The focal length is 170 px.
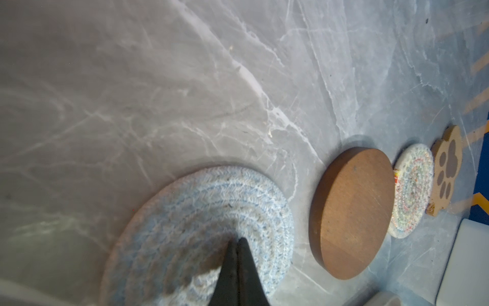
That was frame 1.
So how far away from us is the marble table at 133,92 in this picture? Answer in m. 0.072
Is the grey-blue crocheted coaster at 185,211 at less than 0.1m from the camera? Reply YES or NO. YES
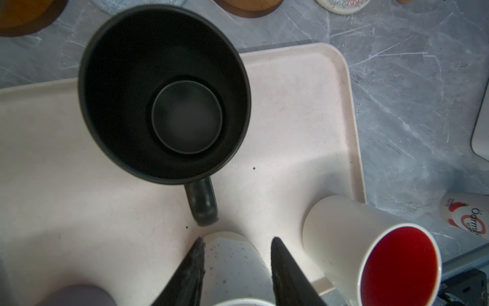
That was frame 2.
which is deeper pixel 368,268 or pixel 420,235 pixel 368,268
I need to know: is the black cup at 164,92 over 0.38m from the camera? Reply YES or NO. NO
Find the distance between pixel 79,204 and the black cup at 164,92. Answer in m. 0.128
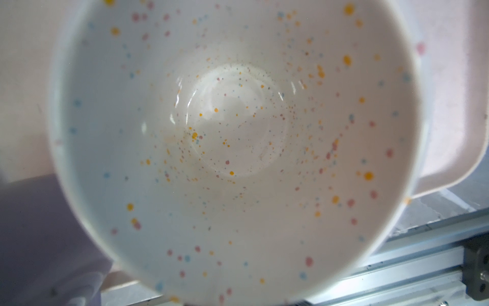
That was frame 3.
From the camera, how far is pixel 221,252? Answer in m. 0.064
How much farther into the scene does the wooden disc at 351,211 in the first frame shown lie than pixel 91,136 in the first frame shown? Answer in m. 0.072
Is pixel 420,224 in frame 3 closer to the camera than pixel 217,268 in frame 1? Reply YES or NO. NO
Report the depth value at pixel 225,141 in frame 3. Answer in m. 0.121
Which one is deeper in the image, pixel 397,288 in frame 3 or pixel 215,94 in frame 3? pixel 397,288 in frame 3
